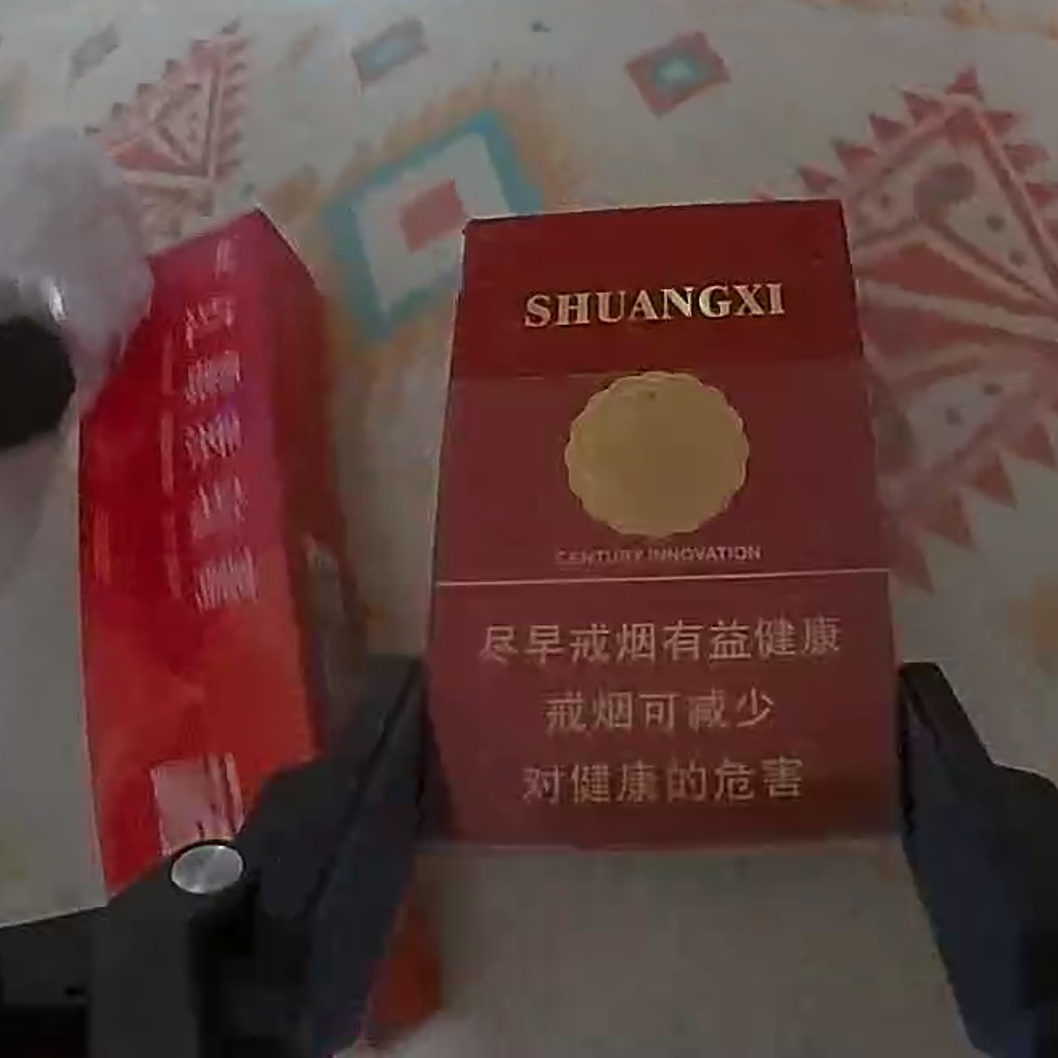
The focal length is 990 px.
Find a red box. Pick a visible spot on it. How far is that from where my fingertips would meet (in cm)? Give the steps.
Where the fingertips would meet: pixel (663, 694), depth ~ 12.9 cm
Red box: pixel (658, 606), depth ~ 10.1 cm
Ahead = object depth - fingertip depth = 10.1 - 12.9 = -2.8 cm
Right of the fingertips ~ -0.1 cm
Down from the fingertips ~ -1.7 cm
Distance = sqrt(ahead**2 + right**2 + down**2) = sqrt((-2.8)**2 + (-0.1)**2 + (-1.7)**2) = 3.3 cm
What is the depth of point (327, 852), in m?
0.075
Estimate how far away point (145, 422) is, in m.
0.143
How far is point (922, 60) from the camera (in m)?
0.182
